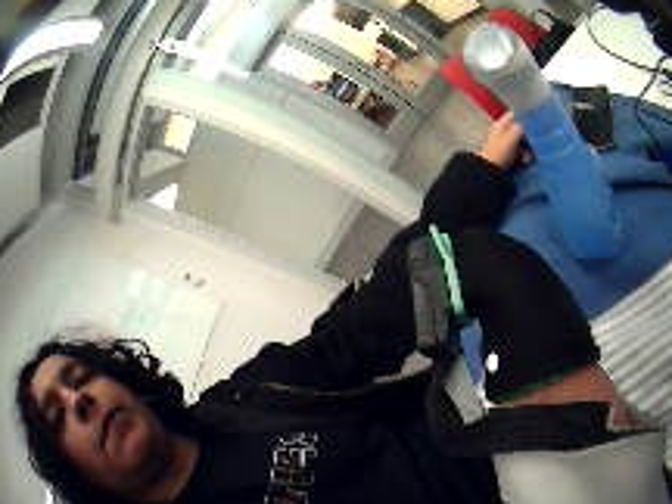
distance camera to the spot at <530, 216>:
0.257 metres
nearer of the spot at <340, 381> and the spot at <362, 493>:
the spot at <362, 493>
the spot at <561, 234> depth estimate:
0.205 metres
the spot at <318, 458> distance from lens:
0.209 metres
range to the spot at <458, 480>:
0.182 metres
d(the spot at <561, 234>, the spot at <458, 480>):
0.339 metres
